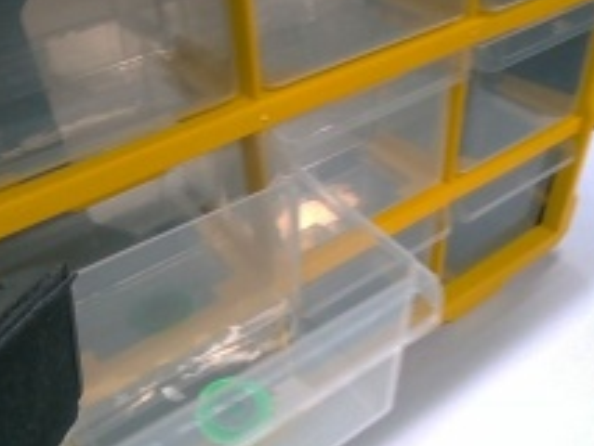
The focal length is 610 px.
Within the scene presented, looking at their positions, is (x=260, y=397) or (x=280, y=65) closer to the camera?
(x=260, y=397)

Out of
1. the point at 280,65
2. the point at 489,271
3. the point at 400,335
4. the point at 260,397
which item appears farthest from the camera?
the point at 489,271

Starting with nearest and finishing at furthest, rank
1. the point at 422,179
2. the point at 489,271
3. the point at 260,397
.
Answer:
the point at 260,397 → the point at 422,179 → the point at 489,271

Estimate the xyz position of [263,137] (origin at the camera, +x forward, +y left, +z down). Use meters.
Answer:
(0.245, 0.013, -0.034)

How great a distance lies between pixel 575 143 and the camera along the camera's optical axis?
40.9 centimetres

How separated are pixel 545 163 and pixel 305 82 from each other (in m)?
0.22

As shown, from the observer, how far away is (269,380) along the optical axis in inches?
6.20

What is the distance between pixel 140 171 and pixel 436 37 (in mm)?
150

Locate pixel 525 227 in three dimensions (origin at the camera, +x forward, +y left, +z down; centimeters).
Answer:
(45.0, -16.9, 0.3)

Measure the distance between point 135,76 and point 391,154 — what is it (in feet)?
0.48

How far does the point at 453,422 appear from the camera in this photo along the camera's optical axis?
361 mm

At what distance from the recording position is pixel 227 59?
8.89 inches

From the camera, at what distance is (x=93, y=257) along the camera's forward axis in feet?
0.75

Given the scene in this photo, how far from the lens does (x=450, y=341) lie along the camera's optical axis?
40.9 cm

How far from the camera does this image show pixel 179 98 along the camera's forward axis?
0.22 metres

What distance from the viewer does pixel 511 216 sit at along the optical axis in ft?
1.41

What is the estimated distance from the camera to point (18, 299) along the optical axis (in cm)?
8.0

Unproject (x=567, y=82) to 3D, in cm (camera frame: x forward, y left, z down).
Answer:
(37.9, -16.7, -8.7)

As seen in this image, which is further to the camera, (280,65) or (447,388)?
(447,388)

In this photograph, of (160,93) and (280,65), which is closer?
(160,93)

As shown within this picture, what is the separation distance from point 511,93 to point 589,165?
0.833ft

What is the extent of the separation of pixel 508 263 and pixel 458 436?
0.14 meters
